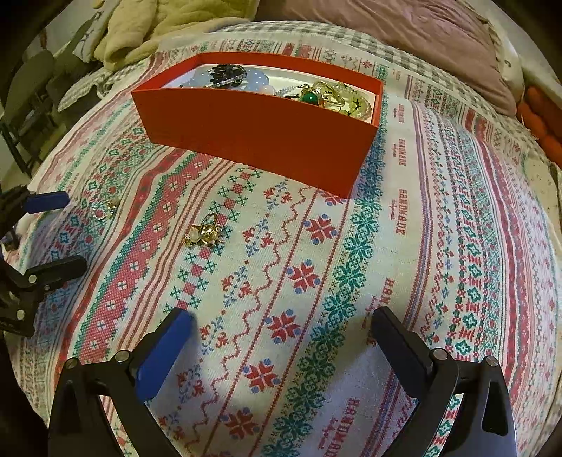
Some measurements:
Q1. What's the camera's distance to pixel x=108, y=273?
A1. About 10.3 centimeters

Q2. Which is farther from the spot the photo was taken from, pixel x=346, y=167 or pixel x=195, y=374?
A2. Pixel x=346, y=167

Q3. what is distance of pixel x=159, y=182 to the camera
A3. About 13.2 centimeters

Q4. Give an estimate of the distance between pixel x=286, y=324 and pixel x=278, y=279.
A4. About 2.3 centimeters

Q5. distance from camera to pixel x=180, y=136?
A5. About 13.5 centimeters

